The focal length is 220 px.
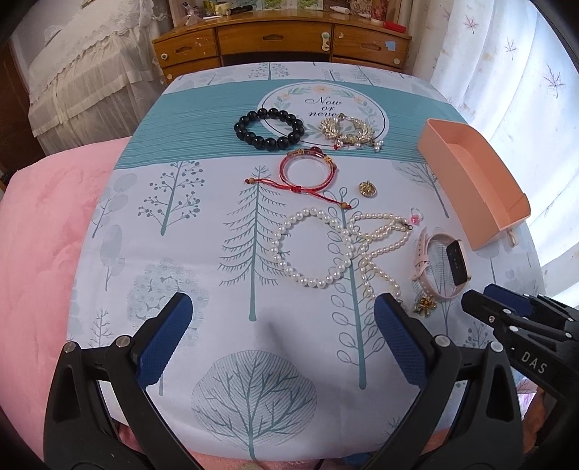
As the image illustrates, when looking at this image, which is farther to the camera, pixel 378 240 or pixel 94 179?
pixel 94 179

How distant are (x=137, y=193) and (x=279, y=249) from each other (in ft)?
0.654

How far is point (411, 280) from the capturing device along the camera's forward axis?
0.585 ft

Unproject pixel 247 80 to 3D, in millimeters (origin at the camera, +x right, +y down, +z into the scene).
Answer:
(-73, -297, 375)

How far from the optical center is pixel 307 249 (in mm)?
198

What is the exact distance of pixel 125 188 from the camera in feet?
0.813

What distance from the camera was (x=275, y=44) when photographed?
2.376 ft

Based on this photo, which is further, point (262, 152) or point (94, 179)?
point (94, 179)

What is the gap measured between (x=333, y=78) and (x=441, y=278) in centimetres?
41.3

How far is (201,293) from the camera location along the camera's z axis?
18.1 cm

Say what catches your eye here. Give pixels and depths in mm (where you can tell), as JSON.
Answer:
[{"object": "wooden dresser", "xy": [274, 36], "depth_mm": 690}, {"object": "pearl necklace", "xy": [380, 238]}, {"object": "pearl bracelet", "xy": [311, 249]}, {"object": "gold pendant", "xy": [367, 188], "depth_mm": 224}, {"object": "small ring", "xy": [416, 212]}, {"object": "red cord bracelet", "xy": [308, 169]}]

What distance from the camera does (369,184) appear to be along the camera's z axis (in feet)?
0.740

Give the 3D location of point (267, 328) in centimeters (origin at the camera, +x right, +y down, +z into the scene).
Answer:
(-1.2, 8.2, 16.6)

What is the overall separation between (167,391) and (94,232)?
0.710ft

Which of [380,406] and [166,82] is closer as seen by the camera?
[380,406]

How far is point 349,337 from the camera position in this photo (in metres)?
0.159

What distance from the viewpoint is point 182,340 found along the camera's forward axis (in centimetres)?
16.0

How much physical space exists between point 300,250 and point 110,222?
0.786 feet
